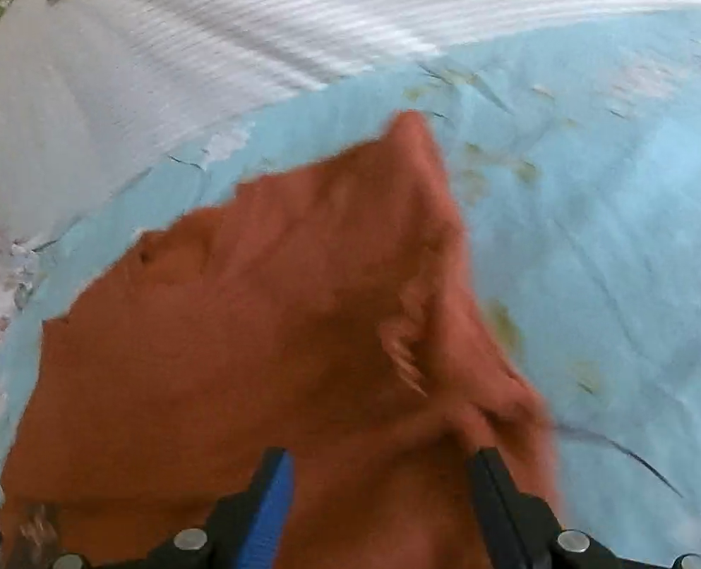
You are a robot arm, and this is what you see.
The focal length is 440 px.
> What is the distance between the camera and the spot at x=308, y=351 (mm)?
223mm.
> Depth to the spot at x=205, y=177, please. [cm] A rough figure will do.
42cm.
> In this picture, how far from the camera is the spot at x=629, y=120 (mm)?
207mm.
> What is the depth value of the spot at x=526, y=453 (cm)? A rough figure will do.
13cm.
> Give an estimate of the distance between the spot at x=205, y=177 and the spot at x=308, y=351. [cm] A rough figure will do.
27cm.
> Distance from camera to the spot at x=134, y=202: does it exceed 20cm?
Yes.
